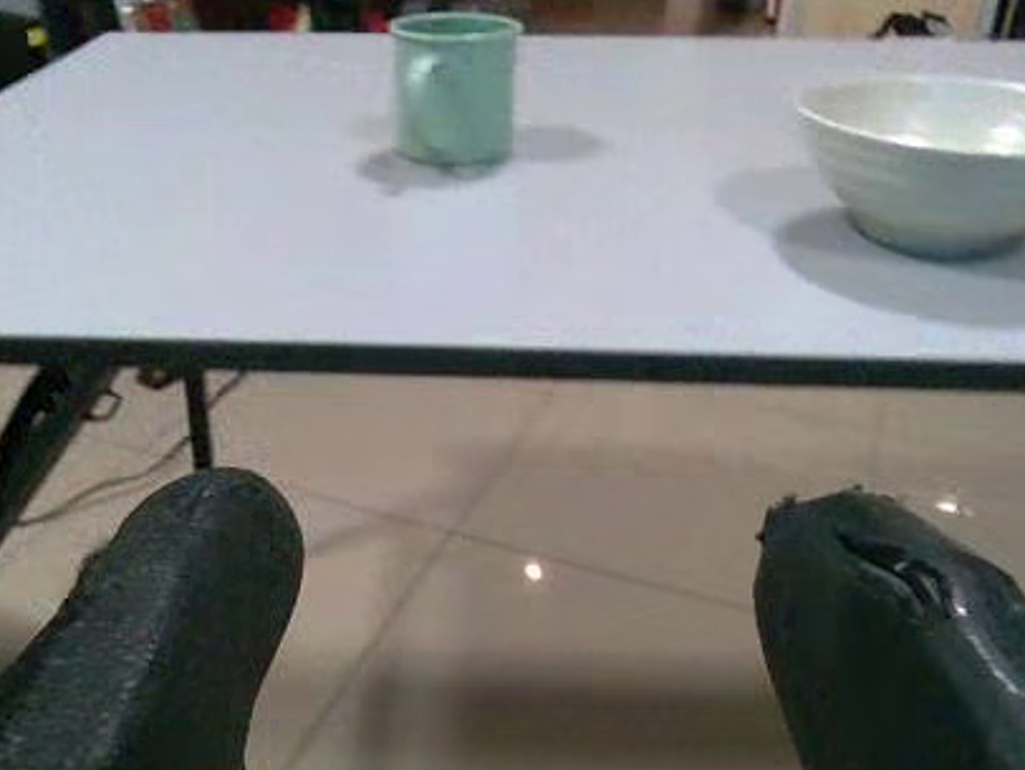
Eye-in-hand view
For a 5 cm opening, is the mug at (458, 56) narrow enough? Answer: No.
